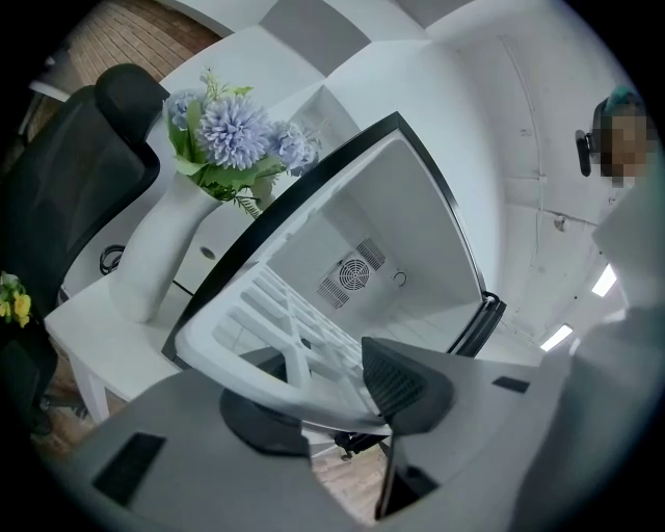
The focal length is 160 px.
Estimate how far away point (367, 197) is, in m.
0.309
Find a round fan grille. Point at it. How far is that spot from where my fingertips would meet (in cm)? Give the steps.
Where the fingertips would meet: pixel (343, 335), depth ≈ 11.0 cm
Round fan grille: pixel (353, 275), depth ≈ 38.7 cm
Forward = object depth - fingertip depth = 38.7 - 11.0 = 27.7 cm
Right of the fingertips ≈ 4.3 cm
Down from the fingertips ≈ -2.3 cm
Total distance = √(forward² + right² + down²) = √(27.7² + 4.3² + (-2.3)²) = 28.1 cm
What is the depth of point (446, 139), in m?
0.537
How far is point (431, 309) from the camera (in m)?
0.337
